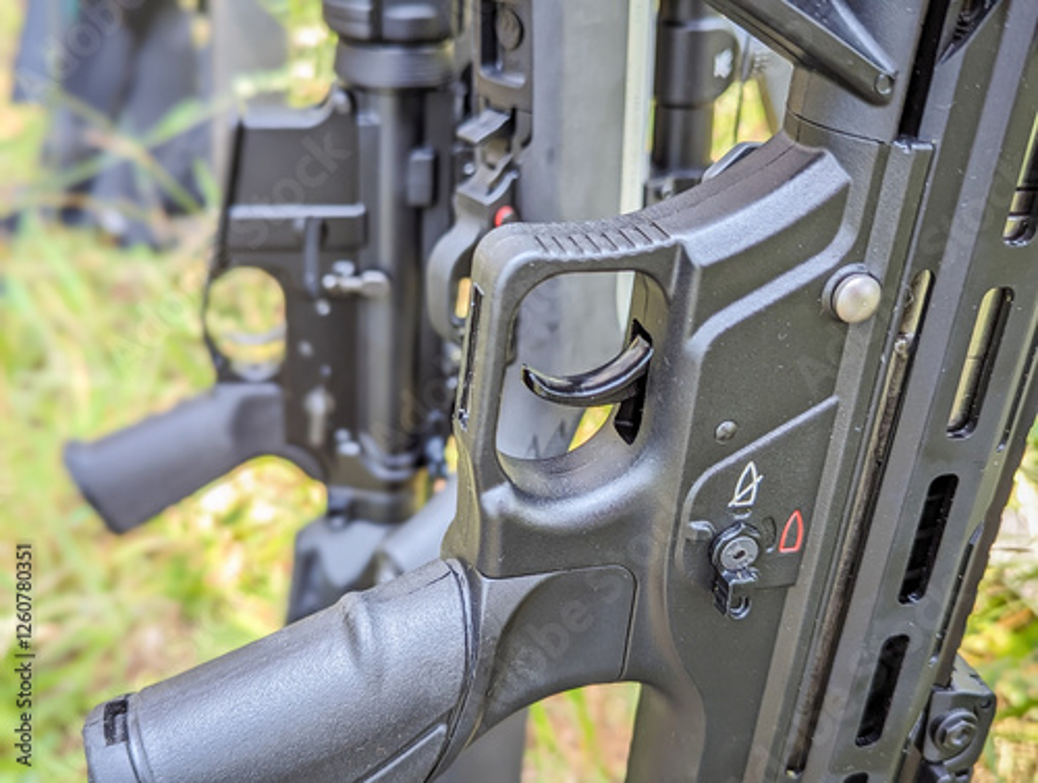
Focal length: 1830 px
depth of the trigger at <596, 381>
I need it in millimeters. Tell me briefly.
404 mm, roughly.

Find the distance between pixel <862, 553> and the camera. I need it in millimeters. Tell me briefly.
Roughly 431 mm.

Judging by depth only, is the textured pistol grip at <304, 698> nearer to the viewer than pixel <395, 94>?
Yes

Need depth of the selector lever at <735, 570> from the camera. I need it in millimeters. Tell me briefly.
About 419 mm from the camera.

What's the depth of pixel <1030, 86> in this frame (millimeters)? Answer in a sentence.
It's roughly 381 mm from the lens.

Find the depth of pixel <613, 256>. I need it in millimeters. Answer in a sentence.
That's 386 mm.

